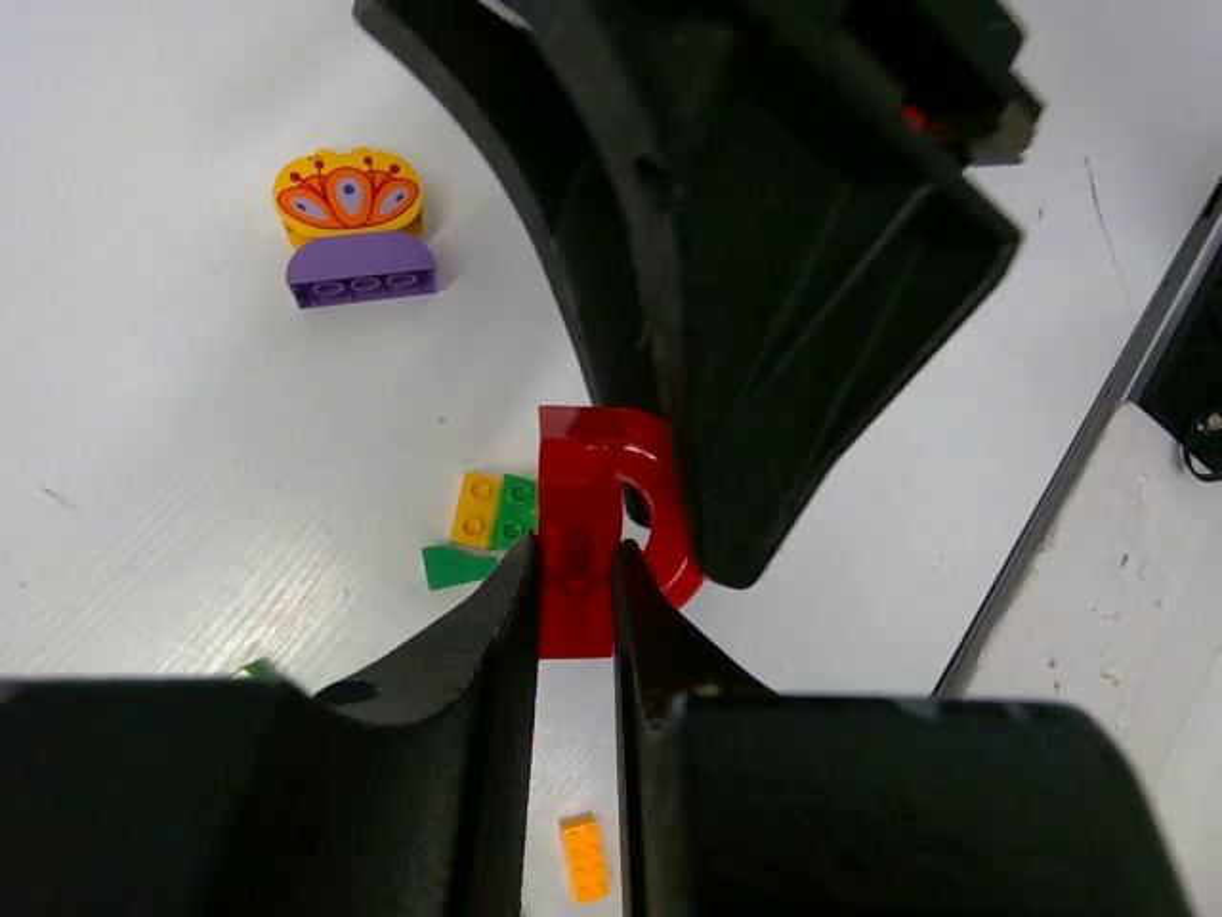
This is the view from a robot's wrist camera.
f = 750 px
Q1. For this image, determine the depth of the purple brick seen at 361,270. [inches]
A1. about 12.7 in

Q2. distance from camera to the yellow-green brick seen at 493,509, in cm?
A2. about 32.9 cm

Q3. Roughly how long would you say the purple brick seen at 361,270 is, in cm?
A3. about 6.2 cm

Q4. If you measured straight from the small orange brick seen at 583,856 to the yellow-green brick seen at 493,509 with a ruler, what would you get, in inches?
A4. about 6.2 in

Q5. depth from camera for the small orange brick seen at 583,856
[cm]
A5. about 32.8 cm

